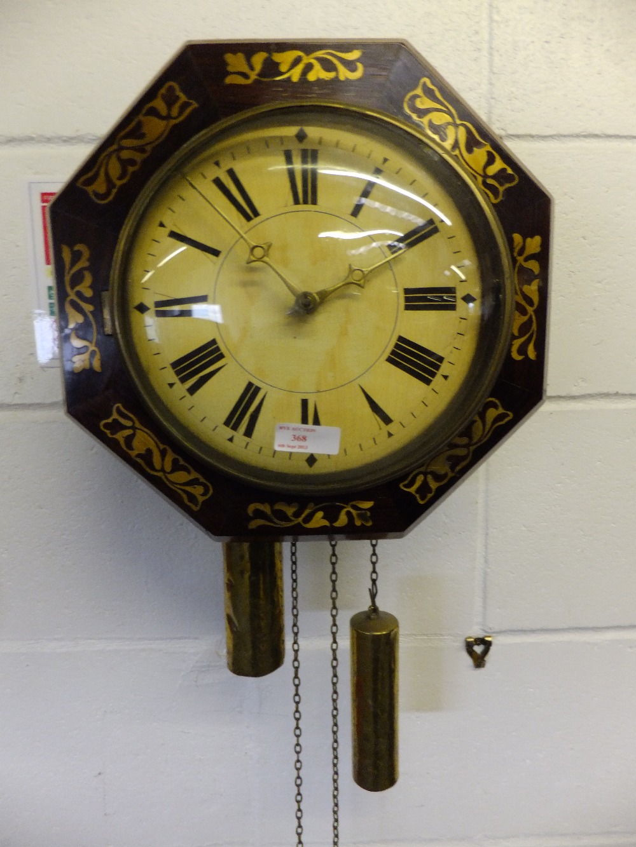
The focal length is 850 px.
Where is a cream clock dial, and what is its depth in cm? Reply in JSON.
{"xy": [312, 295], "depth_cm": 64.1}
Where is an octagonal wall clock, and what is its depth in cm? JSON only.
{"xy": [305, 319], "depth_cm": 65.3}
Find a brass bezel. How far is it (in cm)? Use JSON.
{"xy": [310, 478], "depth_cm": 66.3}
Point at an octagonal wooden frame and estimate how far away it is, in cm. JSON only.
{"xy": [175, 125], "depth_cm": 63.5}
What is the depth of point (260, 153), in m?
0.65
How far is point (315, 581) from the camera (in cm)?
83.0
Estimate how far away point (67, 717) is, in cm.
85.1
